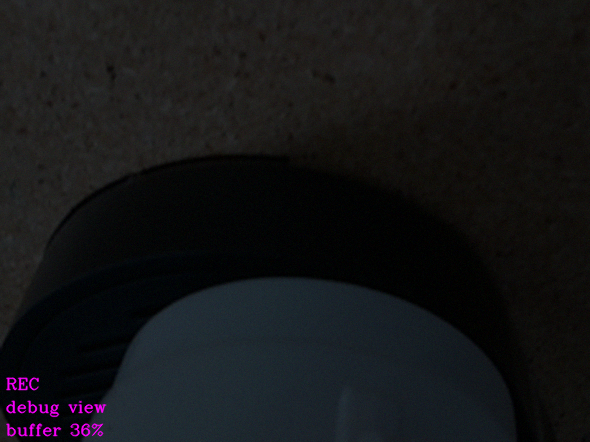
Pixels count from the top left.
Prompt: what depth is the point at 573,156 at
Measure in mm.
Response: 155

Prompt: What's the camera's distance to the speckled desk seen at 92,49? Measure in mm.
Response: 150

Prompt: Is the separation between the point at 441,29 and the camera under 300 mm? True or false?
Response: true

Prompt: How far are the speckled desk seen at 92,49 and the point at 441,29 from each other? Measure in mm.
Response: 65

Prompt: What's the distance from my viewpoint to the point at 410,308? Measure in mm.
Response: 140

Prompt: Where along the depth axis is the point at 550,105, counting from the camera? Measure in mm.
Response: 148

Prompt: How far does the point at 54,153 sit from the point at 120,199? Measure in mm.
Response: 18

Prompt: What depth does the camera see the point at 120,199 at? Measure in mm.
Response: 164

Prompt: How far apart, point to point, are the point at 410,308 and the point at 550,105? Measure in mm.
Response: 47

